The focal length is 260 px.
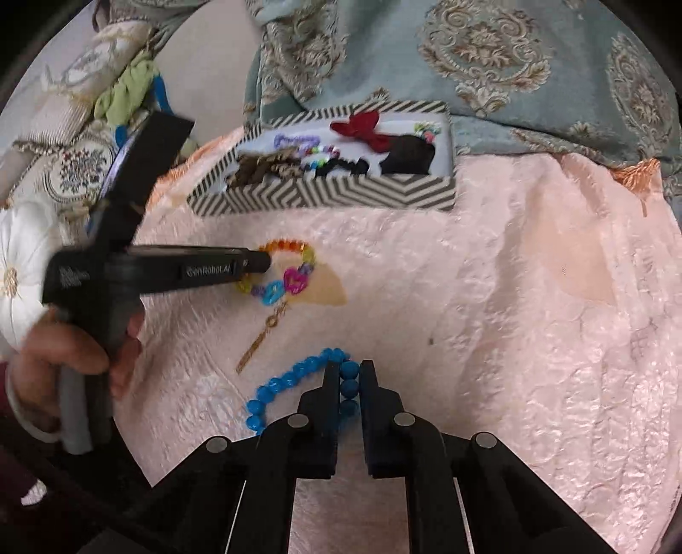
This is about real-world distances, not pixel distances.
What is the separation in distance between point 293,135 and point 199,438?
0.455m

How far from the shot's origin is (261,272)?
209 mm

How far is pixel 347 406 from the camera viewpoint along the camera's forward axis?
0.127m

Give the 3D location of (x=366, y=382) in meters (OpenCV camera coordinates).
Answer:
(0.009, 0.031, 0.099)

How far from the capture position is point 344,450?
0.389ft

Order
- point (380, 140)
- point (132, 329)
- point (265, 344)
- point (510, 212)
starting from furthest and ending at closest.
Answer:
point (380, 140) > point (510, 212) > point (265, 344) > point (132, 329)

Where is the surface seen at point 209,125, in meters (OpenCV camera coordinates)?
(-0.404, -0.534, 0.582)

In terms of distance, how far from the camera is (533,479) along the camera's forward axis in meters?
0.044

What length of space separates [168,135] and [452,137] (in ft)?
0.855

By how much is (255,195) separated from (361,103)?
0.248 meters

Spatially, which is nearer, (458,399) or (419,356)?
(458,399)

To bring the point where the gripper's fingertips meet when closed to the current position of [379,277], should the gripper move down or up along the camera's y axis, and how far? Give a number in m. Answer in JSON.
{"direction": "up", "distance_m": 0.055}

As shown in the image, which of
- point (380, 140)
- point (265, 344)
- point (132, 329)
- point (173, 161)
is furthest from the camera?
point (380, 140)

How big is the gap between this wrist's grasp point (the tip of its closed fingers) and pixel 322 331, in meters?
0.045

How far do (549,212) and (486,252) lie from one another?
0.294 feet

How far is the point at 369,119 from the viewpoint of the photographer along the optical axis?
0.304 meters

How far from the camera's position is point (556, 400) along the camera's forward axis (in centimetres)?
10.5

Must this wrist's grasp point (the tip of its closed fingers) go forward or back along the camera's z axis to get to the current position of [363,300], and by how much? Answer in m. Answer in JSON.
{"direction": "forward", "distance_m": 0.047}

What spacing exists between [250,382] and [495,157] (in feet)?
1.173

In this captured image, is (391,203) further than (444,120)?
No

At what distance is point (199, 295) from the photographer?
214 mm

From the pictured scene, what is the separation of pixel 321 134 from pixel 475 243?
1.033 feet

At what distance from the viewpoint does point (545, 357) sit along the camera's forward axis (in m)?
0.118

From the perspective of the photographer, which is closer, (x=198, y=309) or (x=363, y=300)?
(x=363, y=300)

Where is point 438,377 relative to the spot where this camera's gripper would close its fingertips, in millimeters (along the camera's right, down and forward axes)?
(50, 4, 2)

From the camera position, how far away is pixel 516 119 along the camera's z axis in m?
0.252

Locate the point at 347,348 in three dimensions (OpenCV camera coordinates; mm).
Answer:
(2, 27, 156)
